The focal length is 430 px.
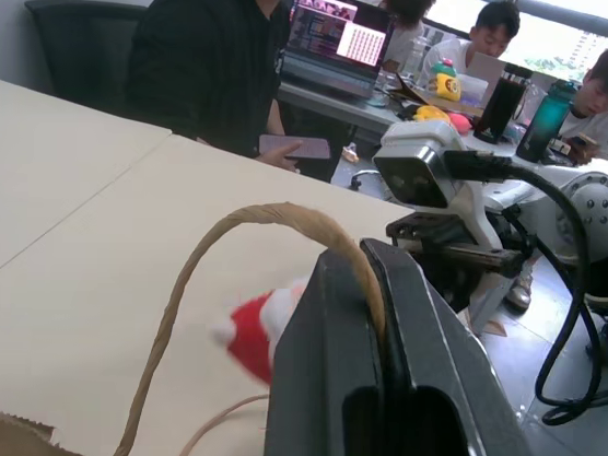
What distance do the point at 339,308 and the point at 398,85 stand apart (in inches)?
62.18

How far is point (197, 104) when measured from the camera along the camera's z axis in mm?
897

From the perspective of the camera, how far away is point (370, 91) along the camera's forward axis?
1.327 metres

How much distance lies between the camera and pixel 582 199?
0.299 metres

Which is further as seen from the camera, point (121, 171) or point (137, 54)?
point (137, 54)

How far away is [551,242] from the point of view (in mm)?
298

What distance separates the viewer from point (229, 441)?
286 millimetres

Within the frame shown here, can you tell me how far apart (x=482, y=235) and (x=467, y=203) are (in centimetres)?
2.1

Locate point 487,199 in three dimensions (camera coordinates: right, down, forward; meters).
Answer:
(0.118, -0.018, 0.276)

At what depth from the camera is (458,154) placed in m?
0.235

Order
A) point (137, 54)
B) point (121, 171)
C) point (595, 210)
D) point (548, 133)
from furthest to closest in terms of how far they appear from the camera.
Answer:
point (548, 133) > point (137, 54) > point (121, 171) > point (595, 210)

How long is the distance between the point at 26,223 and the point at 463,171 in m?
0.406

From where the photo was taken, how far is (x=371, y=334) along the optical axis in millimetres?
63

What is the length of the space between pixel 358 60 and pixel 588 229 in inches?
48.46

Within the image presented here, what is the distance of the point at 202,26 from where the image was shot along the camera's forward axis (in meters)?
0.858

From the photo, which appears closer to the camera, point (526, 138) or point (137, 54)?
point (137, 54)

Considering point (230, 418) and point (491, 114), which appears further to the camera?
point (491, 114)

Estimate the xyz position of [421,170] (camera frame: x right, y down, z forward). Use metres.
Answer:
(0.065, -0.032, 0.238)

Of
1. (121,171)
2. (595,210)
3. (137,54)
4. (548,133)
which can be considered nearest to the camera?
(595,210)

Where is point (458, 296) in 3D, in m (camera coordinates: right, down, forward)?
(0.095, 0.043, 0.265)

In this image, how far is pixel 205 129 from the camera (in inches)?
37.66

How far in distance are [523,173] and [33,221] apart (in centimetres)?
43.5

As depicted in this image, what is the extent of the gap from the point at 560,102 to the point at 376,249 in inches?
54.27
